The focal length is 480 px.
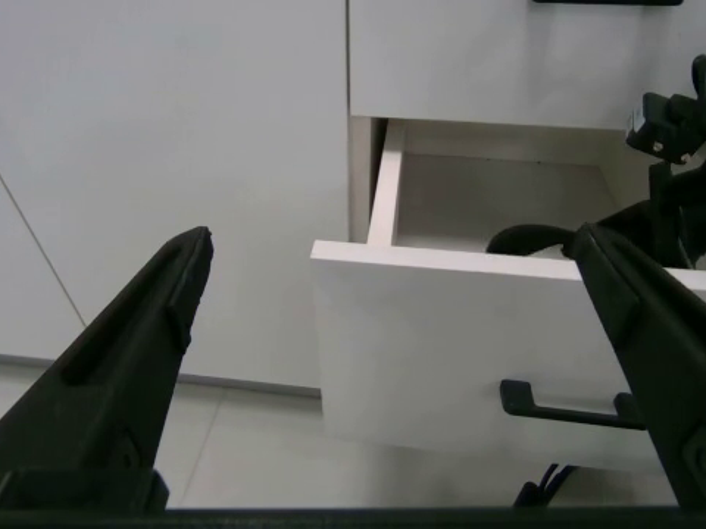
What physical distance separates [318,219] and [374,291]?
0.207 metres

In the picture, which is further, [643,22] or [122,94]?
[122,94]

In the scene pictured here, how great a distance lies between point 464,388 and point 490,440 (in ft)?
0.241

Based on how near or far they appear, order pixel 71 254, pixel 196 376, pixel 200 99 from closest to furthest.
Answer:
pixel 200 99 < pixel 71 254 < pixel 196 376

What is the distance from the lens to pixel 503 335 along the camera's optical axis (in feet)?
0.988

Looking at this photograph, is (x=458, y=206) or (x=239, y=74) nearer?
(x=239, y=74)

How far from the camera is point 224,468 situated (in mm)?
664

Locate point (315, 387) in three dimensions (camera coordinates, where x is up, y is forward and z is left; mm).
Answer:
(-168, 654, 51)

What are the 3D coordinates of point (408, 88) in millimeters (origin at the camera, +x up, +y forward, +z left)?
(144, 391, -45)

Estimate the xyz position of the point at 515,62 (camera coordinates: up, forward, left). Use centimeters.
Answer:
(15.6, 36.7, -12.6)

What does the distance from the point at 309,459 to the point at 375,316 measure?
0.442 m

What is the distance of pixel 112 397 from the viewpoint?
77 millimetres

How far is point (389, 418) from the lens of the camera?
38.2cm

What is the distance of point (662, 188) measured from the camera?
31.1 centimetres

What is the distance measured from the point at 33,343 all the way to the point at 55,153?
35.1 cm

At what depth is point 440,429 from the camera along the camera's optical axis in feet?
1.257

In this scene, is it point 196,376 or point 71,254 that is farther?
point 196,376

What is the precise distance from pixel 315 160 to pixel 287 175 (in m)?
0.033

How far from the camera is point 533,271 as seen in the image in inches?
10.65

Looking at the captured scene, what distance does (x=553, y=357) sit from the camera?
309mm

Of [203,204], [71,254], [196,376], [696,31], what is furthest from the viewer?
[196,376]

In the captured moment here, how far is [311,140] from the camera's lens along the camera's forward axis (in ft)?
1.411

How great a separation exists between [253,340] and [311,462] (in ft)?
0.654
